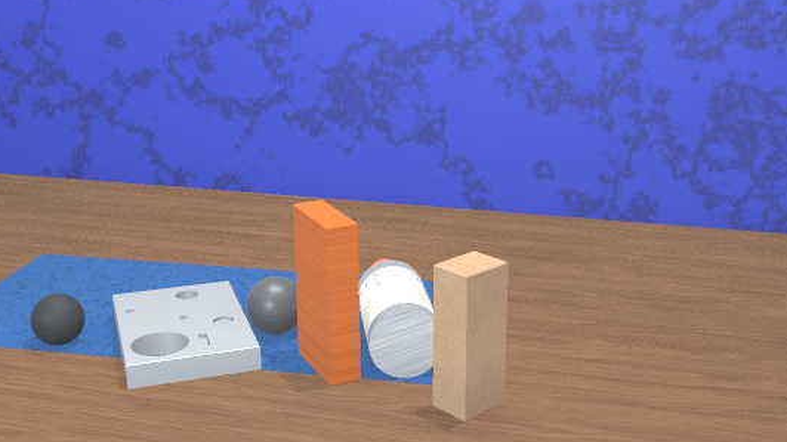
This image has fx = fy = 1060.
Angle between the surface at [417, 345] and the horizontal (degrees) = 90
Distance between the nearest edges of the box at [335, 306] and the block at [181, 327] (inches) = 1.5
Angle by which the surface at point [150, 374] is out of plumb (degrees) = 0
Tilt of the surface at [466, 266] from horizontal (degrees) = 0
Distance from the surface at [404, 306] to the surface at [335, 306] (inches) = 2.5
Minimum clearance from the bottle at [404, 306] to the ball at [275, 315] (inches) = 2.0
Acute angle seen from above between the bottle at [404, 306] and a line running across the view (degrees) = 83
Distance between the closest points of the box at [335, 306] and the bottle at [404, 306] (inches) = 0.3
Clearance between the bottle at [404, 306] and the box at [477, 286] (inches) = 1.4
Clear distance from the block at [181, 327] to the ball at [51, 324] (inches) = 1.1
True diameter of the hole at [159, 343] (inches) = 2.0
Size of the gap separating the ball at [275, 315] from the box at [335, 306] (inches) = 1.0
